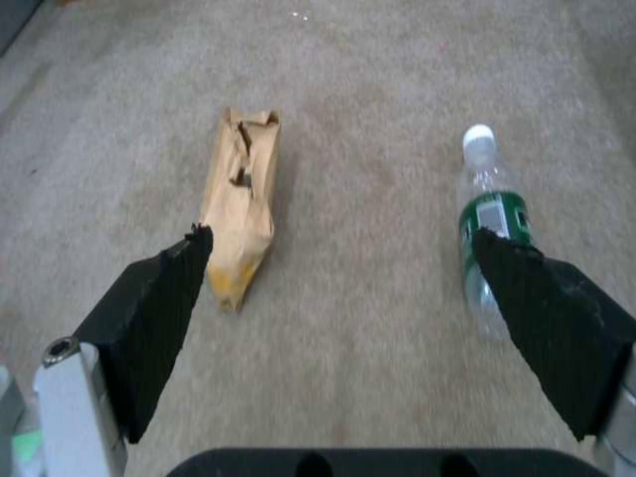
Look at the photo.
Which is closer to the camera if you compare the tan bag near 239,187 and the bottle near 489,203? the bottle
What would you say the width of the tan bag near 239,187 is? ~7.3 cm
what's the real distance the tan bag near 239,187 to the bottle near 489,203 ~24.2 cm
